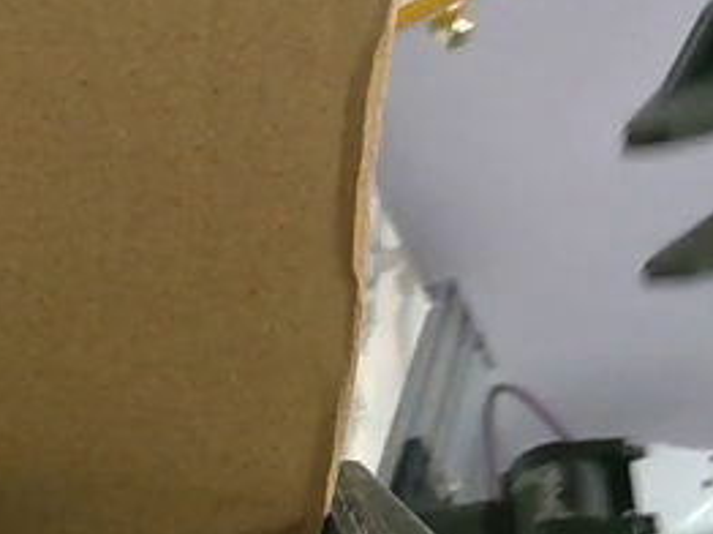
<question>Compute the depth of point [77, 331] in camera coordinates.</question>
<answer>Roughly 4.5 in.</answer>
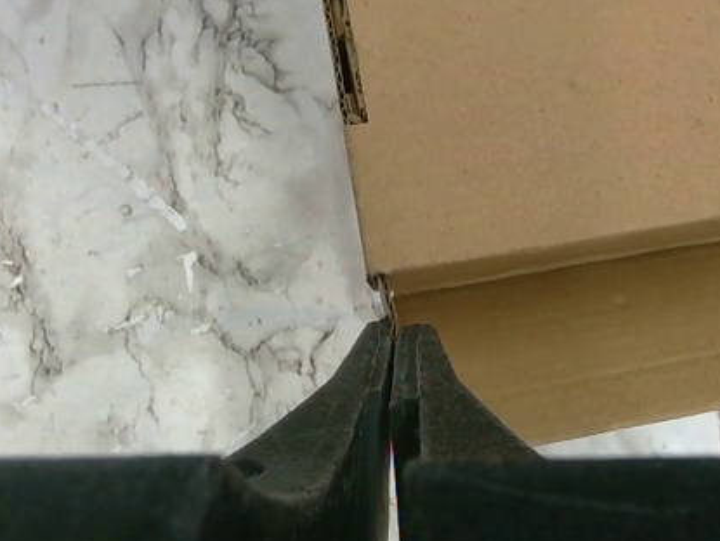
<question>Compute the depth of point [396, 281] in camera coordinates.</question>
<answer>Roughly 5.7 in.</answer>
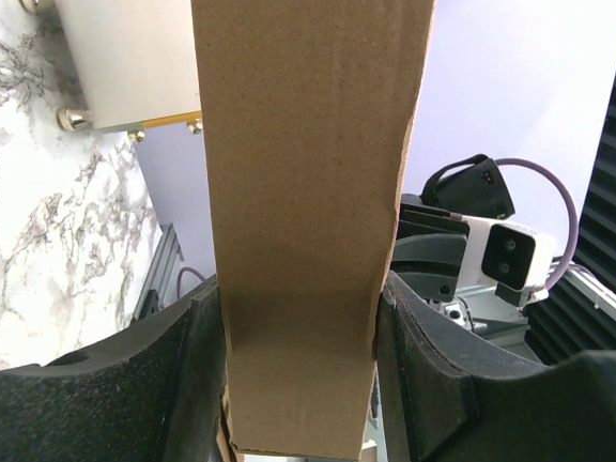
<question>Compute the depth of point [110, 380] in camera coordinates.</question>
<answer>Roughly 2.5 in.</answer>
